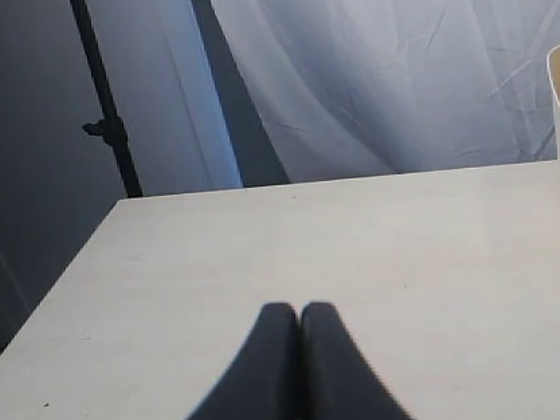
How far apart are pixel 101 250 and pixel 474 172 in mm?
438

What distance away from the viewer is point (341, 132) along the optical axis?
1.04 m

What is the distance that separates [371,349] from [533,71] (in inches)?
18.40

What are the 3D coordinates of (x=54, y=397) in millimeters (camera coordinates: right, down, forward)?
(-191, 159, 579)

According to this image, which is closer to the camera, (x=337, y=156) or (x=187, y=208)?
(x=187, y=208)

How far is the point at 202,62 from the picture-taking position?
3.513ft

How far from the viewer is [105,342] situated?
2.062 ft

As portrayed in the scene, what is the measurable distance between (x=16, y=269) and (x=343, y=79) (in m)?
1.02

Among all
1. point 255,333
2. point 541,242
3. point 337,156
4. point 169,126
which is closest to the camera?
point 255,333

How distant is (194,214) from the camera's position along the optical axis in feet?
2.64

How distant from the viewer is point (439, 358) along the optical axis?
52.3cm

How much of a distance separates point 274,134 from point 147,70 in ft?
0.83

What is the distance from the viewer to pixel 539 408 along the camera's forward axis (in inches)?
18.33

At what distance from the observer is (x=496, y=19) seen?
0.80 metres

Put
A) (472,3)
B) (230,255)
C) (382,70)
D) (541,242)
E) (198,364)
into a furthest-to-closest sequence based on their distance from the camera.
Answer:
(382,70)
(472,3)
(230,255)
(541,242)
(198,364)

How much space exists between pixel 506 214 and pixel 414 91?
11.34 inches

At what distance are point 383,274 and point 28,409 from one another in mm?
330

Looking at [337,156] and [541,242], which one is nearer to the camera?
[541,242]

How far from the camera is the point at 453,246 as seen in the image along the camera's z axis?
641 mm

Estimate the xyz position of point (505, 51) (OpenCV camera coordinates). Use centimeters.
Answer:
(28.3, -19.9, 81.8)

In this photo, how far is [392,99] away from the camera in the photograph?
918mm

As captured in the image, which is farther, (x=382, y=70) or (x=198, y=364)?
(x=382, y=70)

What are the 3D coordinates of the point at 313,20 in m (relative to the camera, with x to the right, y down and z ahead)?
(0.046, -0.262, 0.899)
